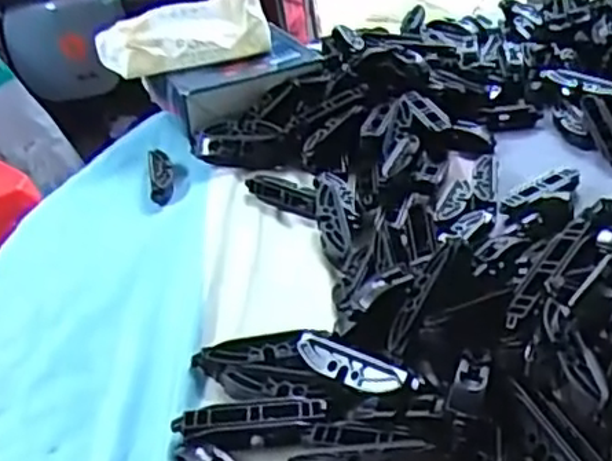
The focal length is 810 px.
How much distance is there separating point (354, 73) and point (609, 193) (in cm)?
25.4

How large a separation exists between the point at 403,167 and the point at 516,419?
265 mm

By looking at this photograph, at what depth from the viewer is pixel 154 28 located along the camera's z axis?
789 millimetres

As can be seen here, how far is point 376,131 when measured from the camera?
67.4 centimetres

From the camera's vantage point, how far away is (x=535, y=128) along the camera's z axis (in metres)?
0.721

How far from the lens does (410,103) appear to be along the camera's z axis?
69.1 centimetres

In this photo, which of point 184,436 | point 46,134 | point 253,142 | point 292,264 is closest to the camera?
point 184,436

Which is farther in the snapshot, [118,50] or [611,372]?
[118,50]

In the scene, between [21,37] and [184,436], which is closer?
[184,436]

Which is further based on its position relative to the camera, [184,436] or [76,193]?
[76,193]

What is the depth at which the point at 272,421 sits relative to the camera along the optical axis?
41.9 centimetres

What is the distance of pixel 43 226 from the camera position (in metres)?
0.660

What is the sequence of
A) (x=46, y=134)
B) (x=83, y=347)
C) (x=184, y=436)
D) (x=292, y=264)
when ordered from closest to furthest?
(x=184, y=436) → (x=83, y=347) → (x=292, y=264) → (x=46, y=134)

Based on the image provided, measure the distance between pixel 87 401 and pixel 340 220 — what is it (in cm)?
20.8

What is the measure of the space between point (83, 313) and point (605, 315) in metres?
0.337

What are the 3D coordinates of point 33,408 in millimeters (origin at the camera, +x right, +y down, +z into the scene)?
(-156, 102, 470)

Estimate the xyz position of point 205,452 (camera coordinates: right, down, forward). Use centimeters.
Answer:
(-4.9, 10.9, 39.9)

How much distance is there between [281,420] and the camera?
1.380 ft

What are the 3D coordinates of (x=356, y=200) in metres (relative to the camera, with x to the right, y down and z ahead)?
(0.038, -0.023, 0.609)

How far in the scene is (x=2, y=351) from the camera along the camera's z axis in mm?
523

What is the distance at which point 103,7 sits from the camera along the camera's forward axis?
235.9cm

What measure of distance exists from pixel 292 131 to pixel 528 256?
0.287 metres

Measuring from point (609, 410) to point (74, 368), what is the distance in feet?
1.026
